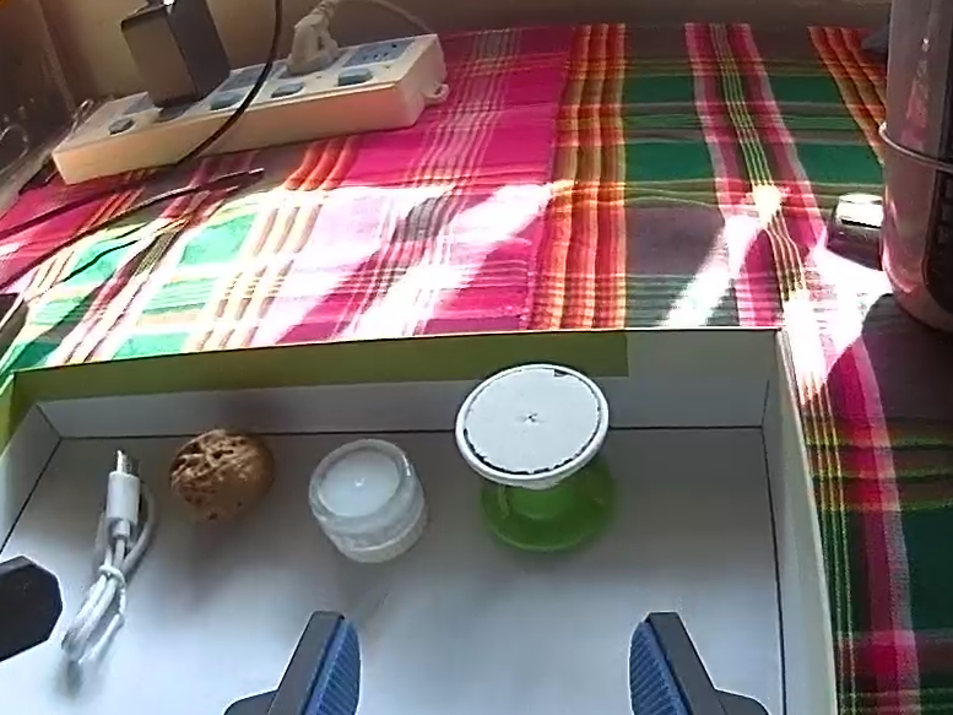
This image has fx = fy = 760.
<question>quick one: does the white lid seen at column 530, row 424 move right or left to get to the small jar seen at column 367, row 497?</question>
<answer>left</answer>
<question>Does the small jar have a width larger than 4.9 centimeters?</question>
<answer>no</answer>
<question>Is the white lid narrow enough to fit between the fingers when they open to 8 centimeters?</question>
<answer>yes</answer>
